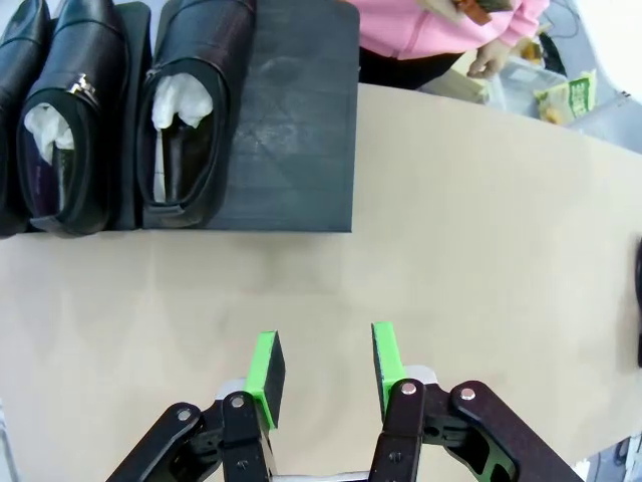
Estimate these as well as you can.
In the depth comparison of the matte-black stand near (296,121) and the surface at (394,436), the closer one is the surface at (394,436).
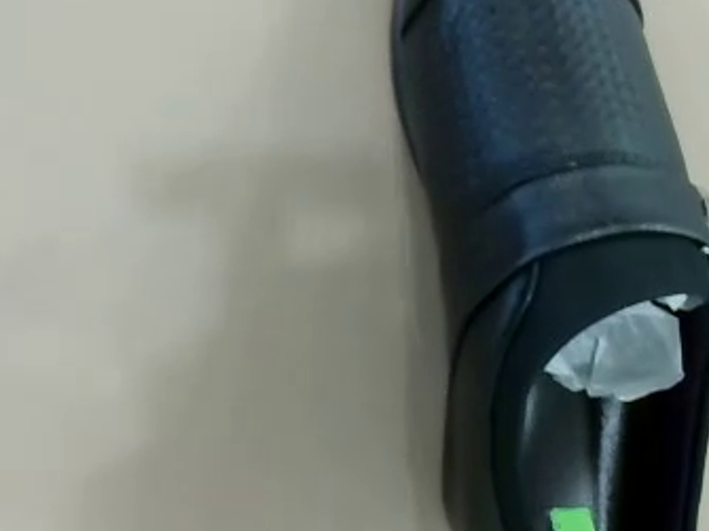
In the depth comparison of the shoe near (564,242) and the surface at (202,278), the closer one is the shoe near (564,242).
